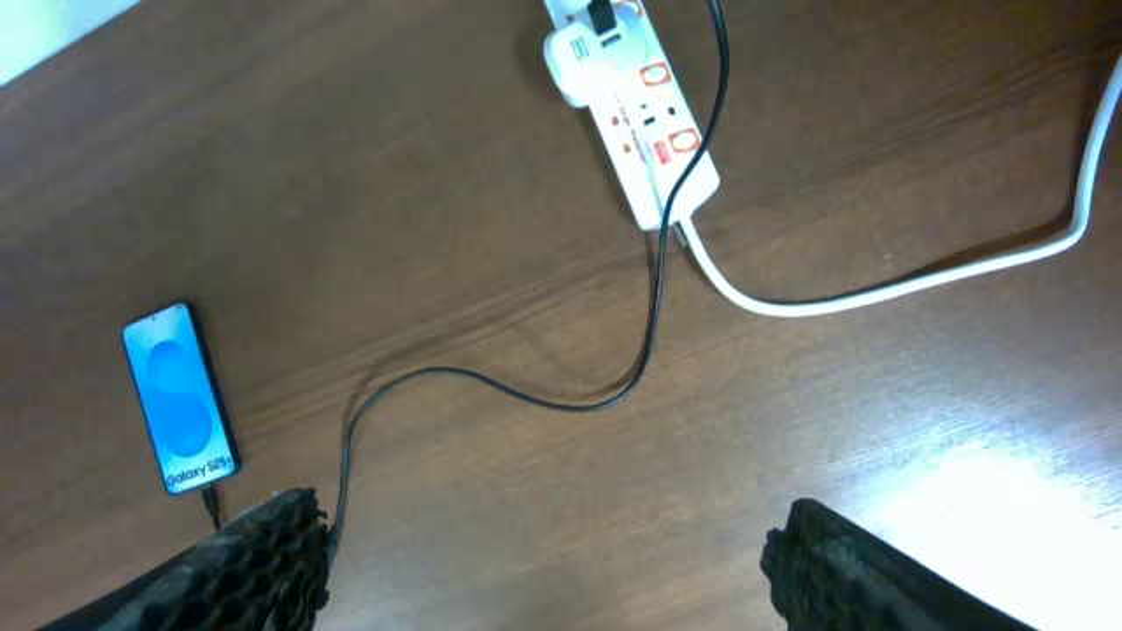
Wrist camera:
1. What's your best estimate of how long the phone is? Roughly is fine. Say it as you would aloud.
sixteen centimetres
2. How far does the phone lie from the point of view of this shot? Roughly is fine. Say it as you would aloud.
forty-nine centimetres
